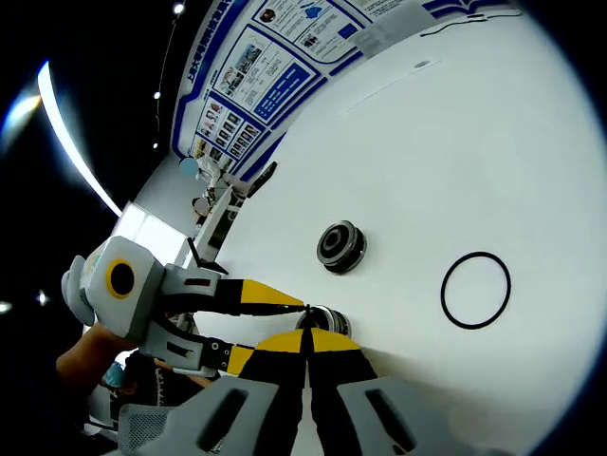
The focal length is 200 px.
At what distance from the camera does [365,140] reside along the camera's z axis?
0.842 ft

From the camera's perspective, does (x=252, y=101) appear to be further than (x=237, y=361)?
Yes

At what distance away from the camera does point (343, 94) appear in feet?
1.696

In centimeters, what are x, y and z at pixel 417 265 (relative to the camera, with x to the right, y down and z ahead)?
(7.2, 2.0, 11.6)

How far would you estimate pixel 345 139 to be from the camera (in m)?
0.311

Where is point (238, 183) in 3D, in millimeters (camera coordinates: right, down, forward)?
(-790, -588, 2159)

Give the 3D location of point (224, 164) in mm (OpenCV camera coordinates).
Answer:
(-1660, -1403, 3599)

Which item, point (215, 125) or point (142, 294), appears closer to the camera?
point (142, 294)

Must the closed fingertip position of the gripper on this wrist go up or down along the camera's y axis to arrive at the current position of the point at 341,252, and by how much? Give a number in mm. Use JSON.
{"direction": "up", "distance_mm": 49}

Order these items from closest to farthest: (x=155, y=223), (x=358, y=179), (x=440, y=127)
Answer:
(x=440, y=127), (x=358, y=179), (x=155, y=223)

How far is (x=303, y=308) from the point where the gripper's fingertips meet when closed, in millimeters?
17

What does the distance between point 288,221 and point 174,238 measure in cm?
414.9

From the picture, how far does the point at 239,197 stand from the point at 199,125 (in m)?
1.941

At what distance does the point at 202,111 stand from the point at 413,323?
3.562 m

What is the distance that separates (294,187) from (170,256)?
4.099m

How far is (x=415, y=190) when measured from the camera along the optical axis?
146mm

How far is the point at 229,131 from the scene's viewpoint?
2781 millimetres

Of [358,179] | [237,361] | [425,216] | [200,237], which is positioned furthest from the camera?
[200,237]

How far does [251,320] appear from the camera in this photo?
242 millimetres

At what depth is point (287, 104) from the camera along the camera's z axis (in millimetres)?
2163

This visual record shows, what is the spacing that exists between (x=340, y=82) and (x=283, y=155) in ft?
1.630

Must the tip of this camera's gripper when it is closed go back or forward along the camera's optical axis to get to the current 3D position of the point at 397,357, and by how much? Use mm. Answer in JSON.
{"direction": "back", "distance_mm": 33}

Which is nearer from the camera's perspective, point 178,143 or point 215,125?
point 215,125

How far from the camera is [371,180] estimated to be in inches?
7.93

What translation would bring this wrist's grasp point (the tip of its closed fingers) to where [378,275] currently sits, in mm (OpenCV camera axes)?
(48, -33, 12)

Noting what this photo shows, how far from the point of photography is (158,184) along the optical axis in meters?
3.378

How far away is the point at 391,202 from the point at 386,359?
4.91 inches
